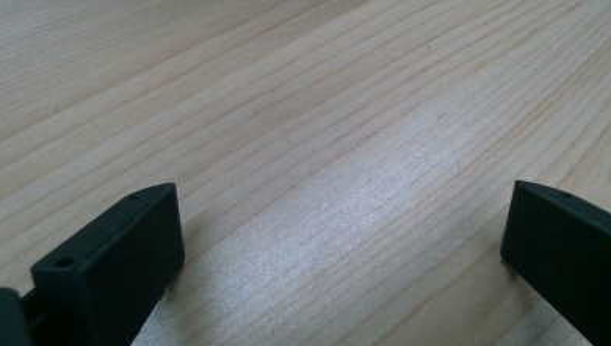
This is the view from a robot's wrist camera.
Operator: what's the real distance the spot at (298, 10) to the spot at (133, 8)
Use mm. Answer in JSON.
Robot: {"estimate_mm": 80}
Operator: Which is nearest the camera out of the spot at (133, 8) and the spot at (483, 176)? Answer in JSON.
Robot: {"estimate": "spot at (483, 176)"}
Operator: Does the camera see the spot at (300, 47) from a shorter distance than the spot at (238, 306)? Answer in JSON.
Robot: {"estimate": false}
Operator: How far off is the spot at (459, 173) from whoever took this picture? Use mm. Answer in JSON.
Robot: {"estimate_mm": 124}
Operator: The spot at (69, 41) — depth? Use mm. Answer in JSON.
Robot: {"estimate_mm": 154}
Operator: Work out how far the spot at (238, 306) is from the spot at (300, 47). Use mm. Answer in JSON.
Robot: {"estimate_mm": 109}
